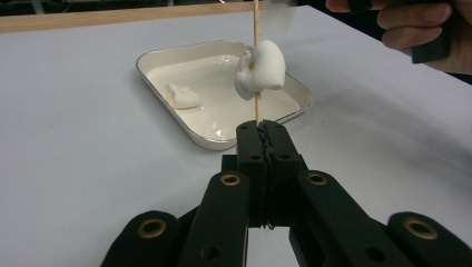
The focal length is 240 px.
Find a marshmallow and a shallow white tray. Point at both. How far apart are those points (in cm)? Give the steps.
Marshmallow: pixel (183, 98), depth: about 22.0 cm
Shallow white tray: pixel (195, 67), depth: about 28.6 cm
Offset in the image plane: about 4.7 cm
Depth offset = 28.6 - 22.0 = 6.6 cm
Distance = sqrt(offset in the image plane^2 + depth offset^2) = sqrt(4.7^2 + 6.6^2) = 8.1 cm
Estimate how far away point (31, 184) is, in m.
0.154
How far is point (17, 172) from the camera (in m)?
0.157
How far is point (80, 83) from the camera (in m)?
0.230
